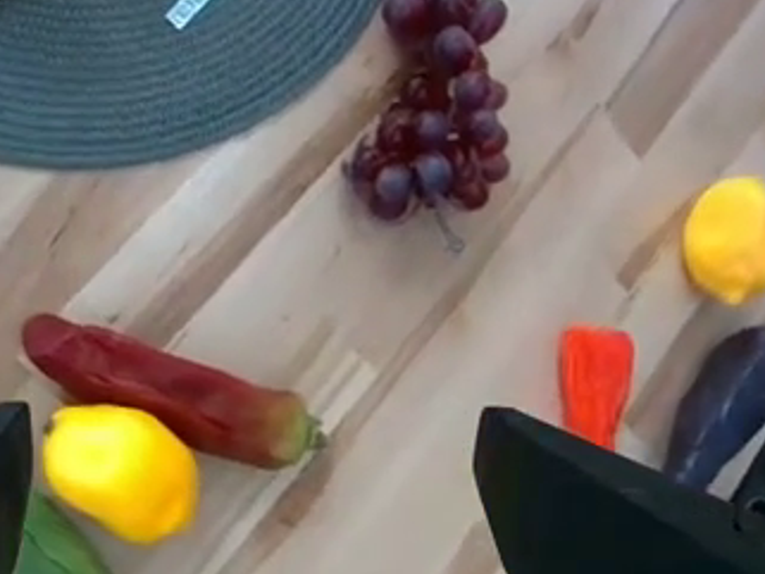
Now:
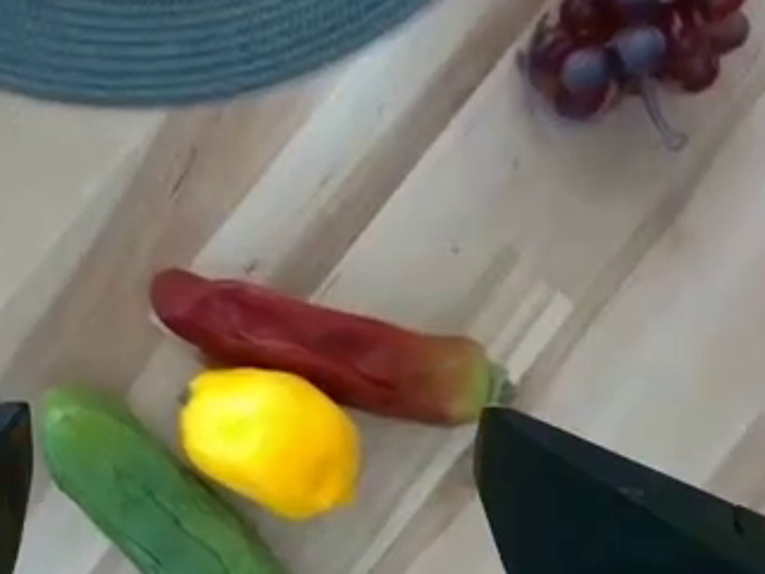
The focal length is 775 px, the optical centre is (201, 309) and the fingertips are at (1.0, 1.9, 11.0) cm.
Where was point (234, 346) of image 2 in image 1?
[95, 384]
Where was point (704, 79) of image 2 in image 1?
[478, 200]
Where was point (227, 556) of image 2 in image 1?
[76, 573]
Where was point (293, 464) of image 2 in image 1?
[144, 491]
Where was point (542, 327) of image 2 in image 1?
[351, 388]
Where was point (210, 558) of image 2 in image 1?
out of view
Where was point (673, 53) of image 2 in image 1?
[456, 178]
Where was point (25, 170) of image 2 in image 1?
out of view
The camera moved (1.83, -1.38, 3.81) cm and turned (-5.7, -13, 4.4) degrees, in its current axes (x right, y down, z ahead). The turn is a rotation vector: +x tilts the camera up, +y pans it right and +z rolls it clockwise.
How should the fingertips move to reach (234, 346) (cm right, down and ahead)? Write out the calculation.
Same point in image 1: (95, 384)
Lens distortion: small
Without the rotation = (95, 384) rotated by (5.7, 13, -4.4) degrees = (275, 307)
Shift in x = 275 − 234 = 41 px
Pixels from centre = 275 − 201 = 74 px
Depth = (focal length × move right − pixels from centre × move ahead) / shift = (775 × 1.83 − 74 × 3.81) / 41 = (1418.25 − 281.94) / 41 = 1136.31 / 41 = 27.7 cm
Right of the camera = (x − centre x) × depth / focal length = (234 − 201) × 27.7 / 775 = 1.2 cm
Down from the camera = (y − centre y) × depth / focal length = (346 − 309) × 27.7 / 775 = 1.3 cm
From the fingertips = (right, down, depth) − fingertips = (1.2, 1.3, 27.7) − (1.0, 1.9, 11.0) = (0.2, -0.6, 16.7) cm
Between the fingers? no
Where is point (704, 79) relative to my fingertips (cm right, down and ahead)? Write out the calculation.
Same point in image 1: (478, 200)
Lens distortion: small, but there's too little parallax to triangulate reliably
Estimated depth ≈ 28.4 cm
Right of the camera ≈ 18.7 cm
Down from the camera ≈ -8.5 cm
From the fingertips = (right, down, depth) − fingertips = (18.7, -8.5, 28.4) − (1.0, 1.9, 11.0) = (17.7, -10.4, 17.4) cm
Between the fingers? no
